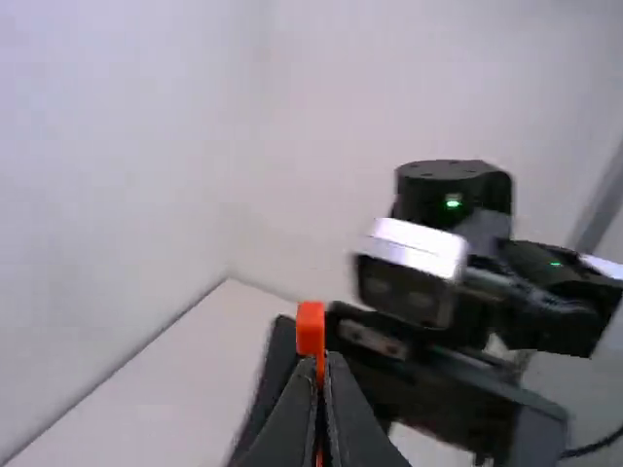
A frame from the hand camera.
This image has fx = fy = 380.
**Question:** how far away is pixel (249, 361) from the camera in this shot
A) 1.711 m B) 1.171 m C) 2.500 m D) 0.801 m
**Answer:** D

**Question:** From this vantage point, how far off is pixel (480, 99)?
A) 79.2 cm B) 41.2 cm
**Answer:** A

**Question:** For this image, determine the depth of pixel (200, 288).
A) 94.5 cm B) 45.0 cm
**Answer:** A

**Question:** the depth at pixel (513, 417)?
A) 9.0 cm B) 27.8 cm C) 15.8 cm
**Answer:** C

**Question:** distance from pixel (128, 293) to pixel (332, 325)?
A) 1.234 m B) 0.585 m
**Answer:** B

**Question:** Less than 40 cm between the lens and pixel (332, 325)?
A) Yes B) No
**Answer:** A

